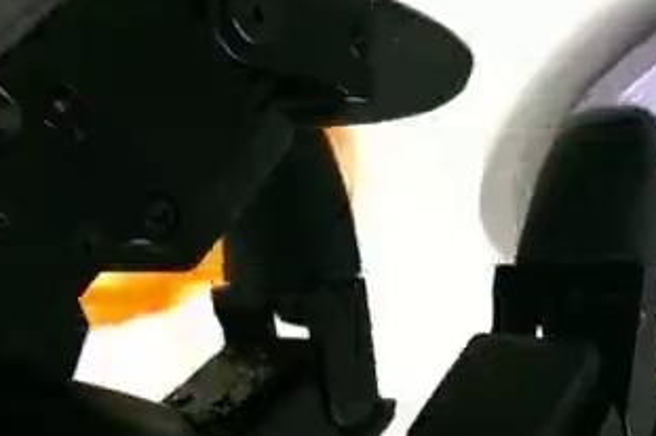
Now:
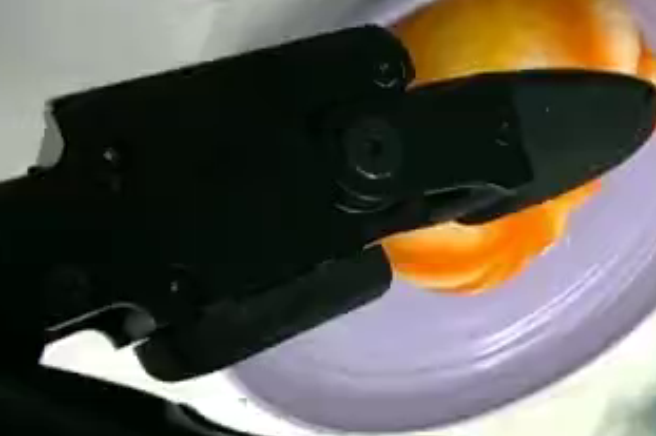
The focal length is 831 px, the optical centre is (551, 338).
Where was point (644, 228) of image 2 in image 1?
out of view
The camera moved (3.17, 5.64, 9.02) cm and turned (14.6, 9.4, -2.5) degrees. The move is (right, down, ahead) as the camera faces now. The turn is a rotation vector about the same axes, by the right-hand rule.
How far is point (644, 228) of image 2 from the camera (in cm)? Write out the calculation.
Same point in image 1: out of view, so can't triangulate
Depth ≈ 32.3 cm
